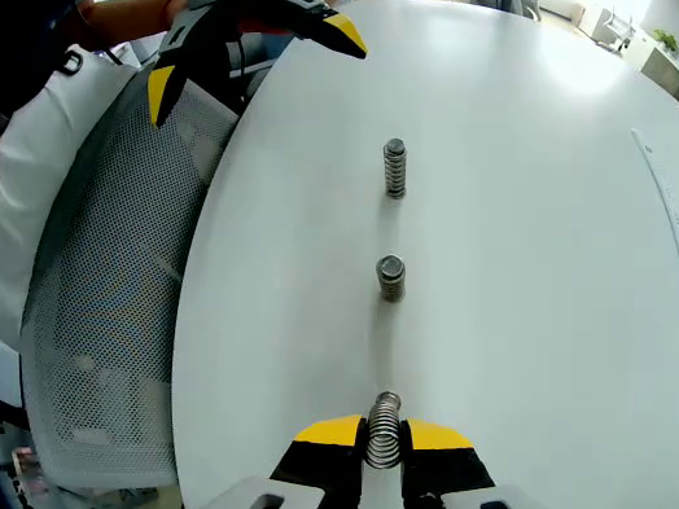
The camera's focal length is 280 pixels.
please estimate depth for the spring at <386, 428>
Options: 162 mm | 91 mm | 510 mm | 287 mm
91 mm

please estimate depth for the point at <255, 104>
Options: 196 mm | 511 mm | 317 mm | 122 mm
317 mm

please estimate depth for the point at <526, 371>
Options: 427 mm | 215 mm | 152 mm | 303 mm
152 mm

please estimate depth for the point at <394, 418>
Options: 99 mm | 52 mm | 187 mm
99 mm

please estimate depth for the point at <257, 374>
Options: 97 mm | 191 mm
191 mm

please estimate depth for the point at <543, 231>
Options: 187 mm | 640 mm | 346 mm
187 mm

Is the point at <568, 368> less than 68 mm out from the lens?
Options: Yes | No
No

